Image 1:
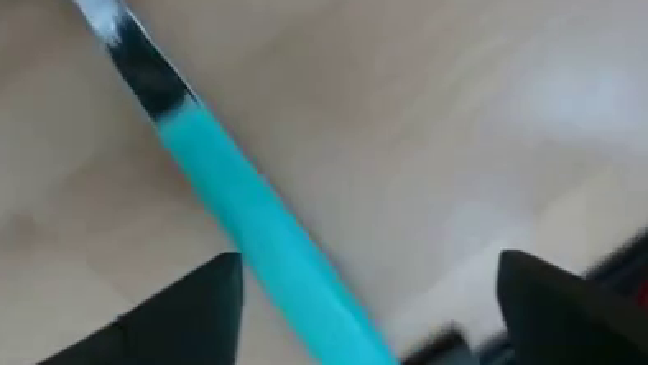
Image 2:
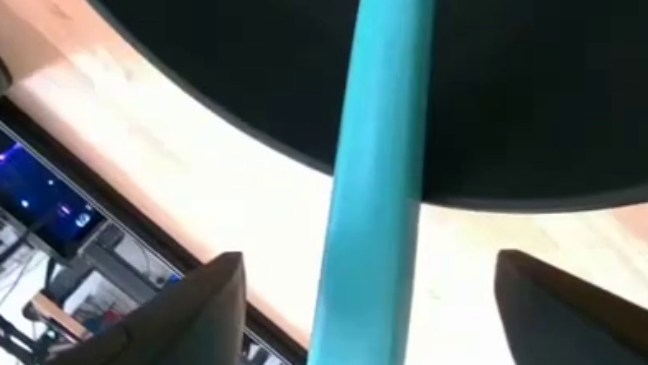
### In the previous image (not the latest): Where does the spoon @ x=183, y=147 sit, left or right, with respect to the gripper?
Left

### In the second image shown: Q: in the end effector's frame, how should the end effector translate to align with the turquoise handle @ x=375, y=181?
0.00 m left; 0.03 m up

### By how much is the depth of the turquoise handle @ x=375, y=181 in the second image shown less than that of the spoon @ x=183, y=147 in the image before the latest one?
0.02 m

